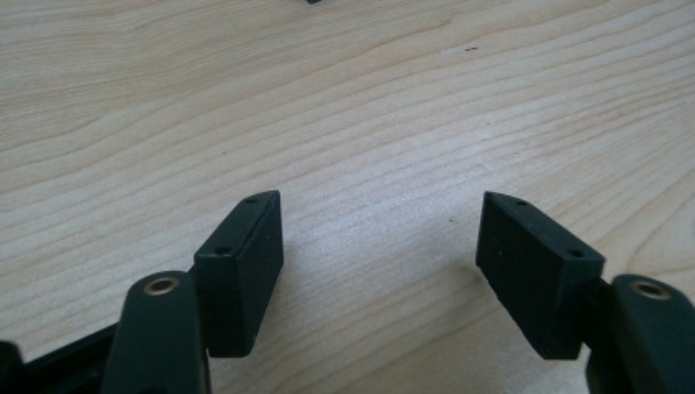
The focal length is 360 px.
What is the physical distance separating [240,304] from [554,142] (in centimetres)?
13.2

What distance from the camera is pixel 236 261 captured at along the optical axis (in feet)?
0.22

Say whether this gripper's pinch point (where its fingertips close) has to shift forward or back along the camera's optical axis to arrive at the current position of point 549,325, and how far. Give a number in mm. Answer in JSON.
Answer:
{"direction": "back", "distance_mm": 45}

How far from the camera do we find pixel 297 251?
116mm

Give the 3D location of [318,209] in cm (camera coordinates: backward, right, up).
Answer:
(-12.3, -1.0, -0.4)

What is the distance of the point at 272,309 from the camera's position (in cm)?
10.7

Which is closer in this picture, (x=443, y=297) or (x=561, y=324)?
(x=561, y=324)

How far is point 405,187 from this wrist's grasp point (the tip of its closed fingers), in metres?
0.02

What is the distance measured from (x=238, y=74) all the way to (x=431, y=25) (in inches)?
3.75

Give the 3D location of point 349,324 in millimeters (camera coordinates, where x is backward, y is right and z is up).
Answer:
(-105, 1, -37)

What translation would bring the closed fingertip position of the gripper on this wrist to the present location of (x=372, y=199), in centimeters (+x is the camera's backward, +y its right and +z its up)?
(-1.2, -0.1, 0.7)

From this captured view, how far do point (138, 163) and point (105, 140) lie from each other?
18 mm

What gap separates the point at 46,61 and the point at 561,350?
0.21 m

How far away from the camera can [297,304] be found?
0.11m

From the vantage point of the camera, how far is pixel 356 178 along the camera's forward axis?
0.13 meters

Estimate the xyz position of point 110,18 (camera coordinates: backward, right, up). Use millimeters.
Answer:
(-165, -111, 83)

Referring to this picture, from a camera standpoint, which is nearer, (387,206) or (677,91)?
(387,206)

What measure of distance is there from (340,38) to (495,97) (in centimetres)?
7.5

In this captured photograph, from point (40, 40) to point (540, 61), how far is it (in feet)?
0.73

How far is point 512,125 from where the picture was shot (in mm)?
143

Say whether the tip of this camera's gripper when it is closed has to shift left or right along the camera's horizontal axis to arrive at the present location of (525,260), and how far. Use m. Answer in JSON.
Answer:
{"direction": "right", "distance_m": 0.029}

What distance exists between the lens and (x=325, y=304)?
0.11 metres

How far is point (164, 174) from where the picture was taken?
127mm

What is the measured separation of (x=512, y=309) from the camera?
0.269ft

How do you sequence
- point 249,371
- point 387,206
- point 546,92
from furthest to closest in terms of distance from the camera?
point 546,92 > point 387,206 > point 249,371

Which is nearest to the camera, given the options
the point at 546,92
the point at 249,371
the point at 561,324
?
the point at 561,324
